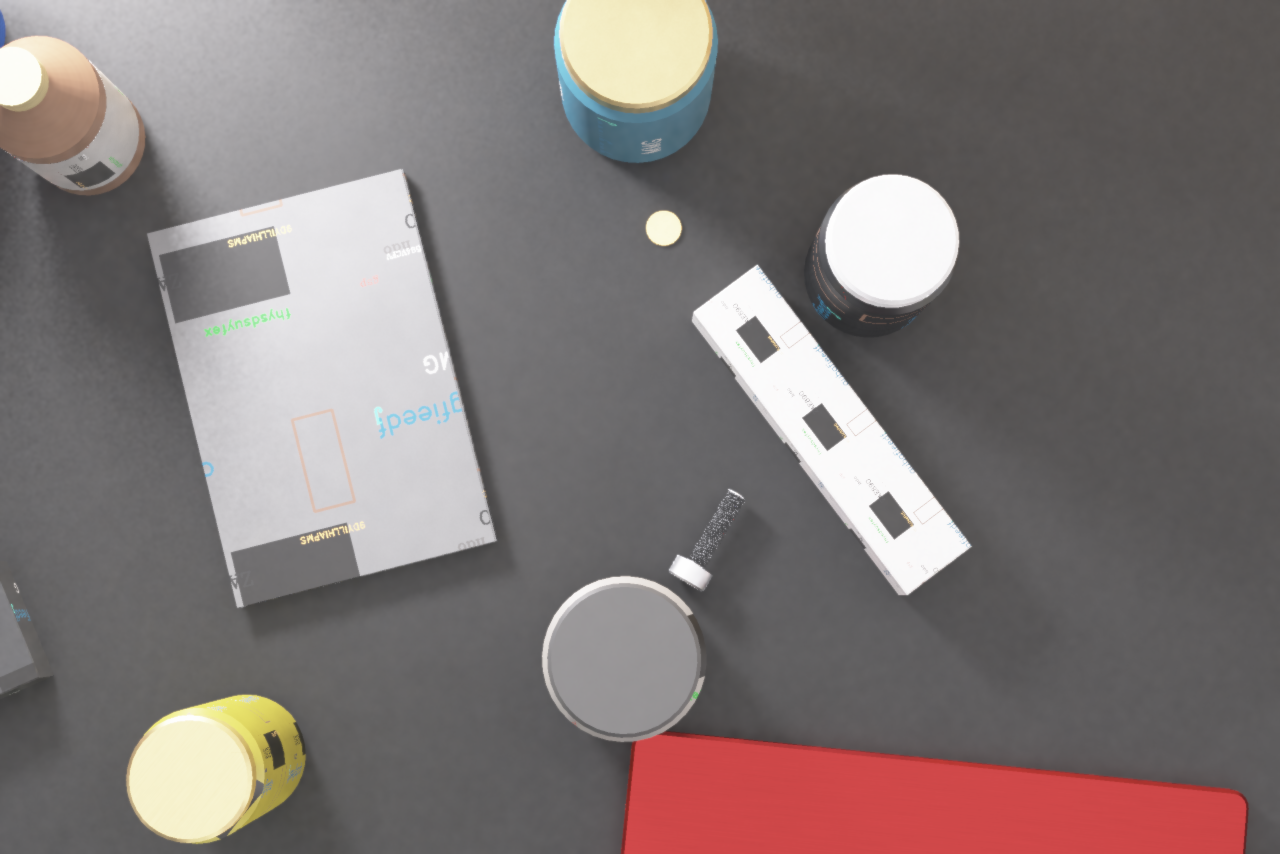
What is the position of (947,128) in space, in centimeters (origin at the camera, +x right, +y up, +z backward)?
(17.7, 17.2, -115.5)

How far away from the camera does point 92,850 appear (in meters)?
1.121

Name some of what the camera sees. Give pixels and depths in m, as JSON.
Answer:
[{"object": "box", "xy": [830, 431], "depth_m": 1.103}, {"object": "jar", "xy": [215, 768], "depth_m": 0.977}]

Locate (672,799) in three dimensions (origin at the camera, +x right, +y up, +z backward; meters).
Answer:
(0.018, -0.207, -1.112)

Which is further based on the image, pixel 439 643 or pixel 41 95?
pixel 439 643

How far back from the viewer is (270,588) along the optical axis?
1121 millimetres

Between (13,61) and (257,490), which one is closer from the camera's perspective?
(13,61)

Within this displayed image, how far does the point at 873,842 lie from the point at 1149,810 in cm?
15.4

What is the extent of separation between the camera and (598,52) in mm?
1032

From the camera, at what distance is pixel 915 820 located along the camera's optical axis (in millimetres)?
1112

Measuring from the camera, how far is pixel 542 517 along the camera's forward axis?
113.7cm

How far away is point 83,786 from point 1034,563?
0.549 metres

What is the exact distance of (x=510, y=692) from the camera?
44.44 inches

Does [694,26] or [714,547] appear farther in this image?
[714,547]

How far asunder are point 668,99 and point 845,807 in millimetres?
400

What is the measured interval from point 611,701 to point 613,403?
0.701ft

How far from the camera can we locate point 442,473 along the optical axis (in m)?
1.126

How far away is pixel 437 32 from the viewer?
1159mm
